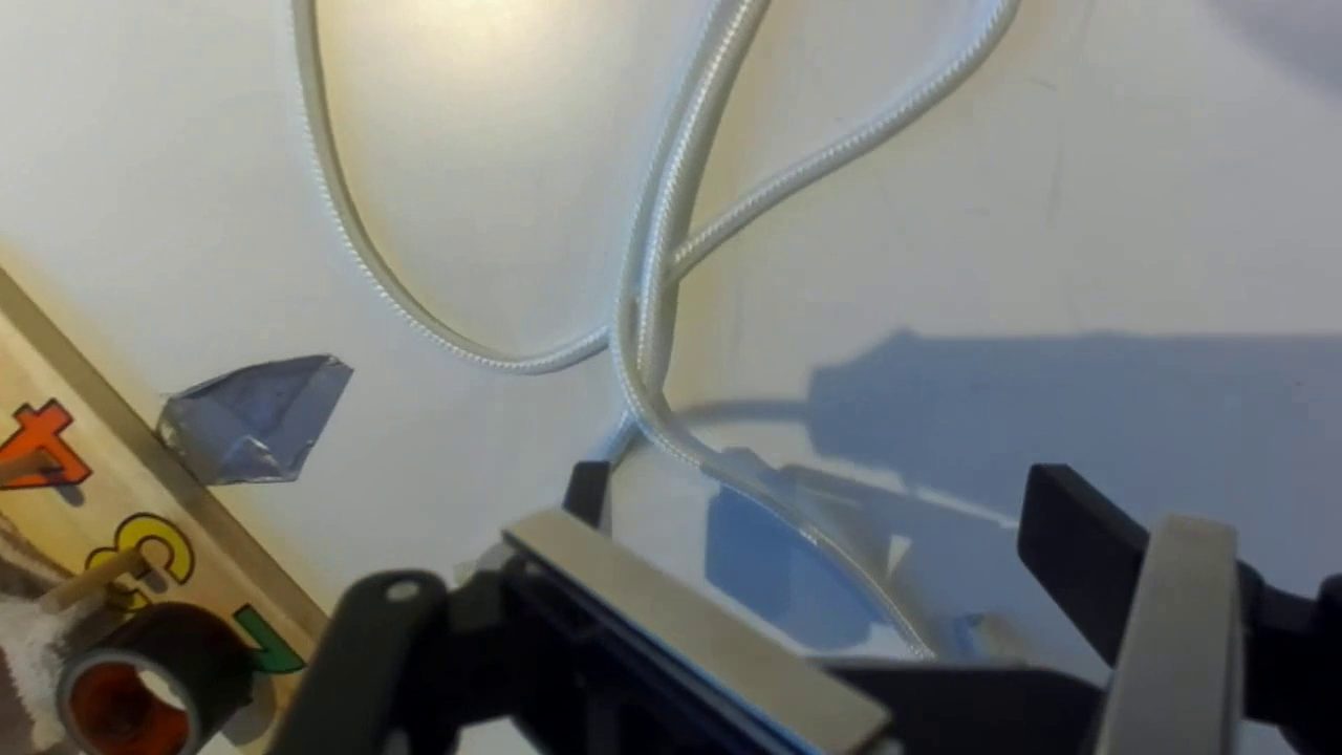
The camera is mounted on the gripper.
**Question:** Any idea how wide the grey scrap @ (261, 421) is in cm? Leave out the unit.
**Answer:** 3.9

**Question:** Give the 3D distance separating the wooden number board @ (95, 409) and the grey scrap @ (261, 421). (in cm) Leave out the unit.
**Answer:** 4.8

